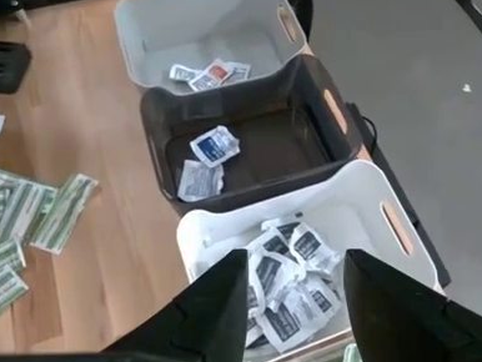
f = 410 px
Q1. Suppose the green-and-white bandage strip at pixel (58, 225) gets flicked horizontally so it leaves the picture as soon as possible. Does it go left or right?
A1. Left

Q2. Does a tool sliding straight from the thin white packet at pixel (215, 146) to the green-and-white bandage strip move toward the image's right edge?
A2. No

Q3. For a loop over y counting up from 0 in top-left-origin pixel coordinates, which is reached first, the thin white packet at pixel (215, 146) or the green-and-white bandage strip?
A3. The thin white packet

